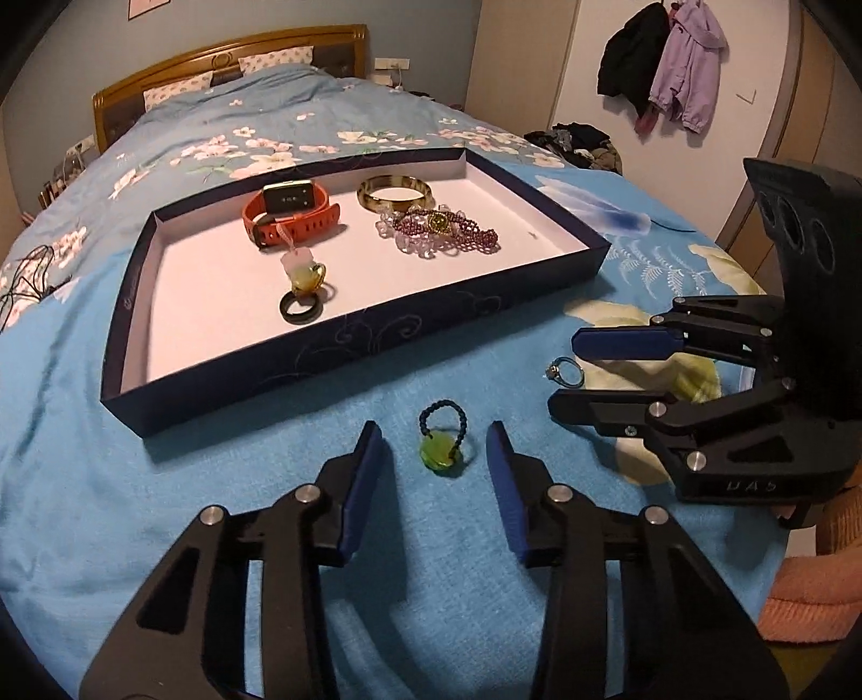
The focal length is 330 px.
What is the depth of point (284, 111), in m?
0.87
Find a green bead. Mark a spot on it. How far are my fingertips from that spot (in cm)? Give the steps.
Where the fingertips would meet: at (433, 434), depth ≈ 13.1 cm
Green bead: at (435, 448), depth ≈ 12.3 cm
Forward = object depth − fingertip depth = 12.3 − 13.1 = -0.8 cm
Right of the fingertips ≈ 0.1 cm
Down from the fingertips ≈ 0.3 cm
Total distance = √(forward² + right² + down²) = √((-0.8)² + 0.1² + 0.3²) = 0.9 cm
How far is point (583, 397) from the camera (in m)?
0.13
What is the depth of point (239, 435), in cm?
11.8
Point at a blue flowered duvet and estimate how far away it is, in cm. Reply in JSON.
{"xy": [435, 613], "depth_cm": 8.7}
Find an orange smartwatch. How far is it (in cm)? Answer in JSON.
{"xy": [297, 205], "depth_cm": 22.7}
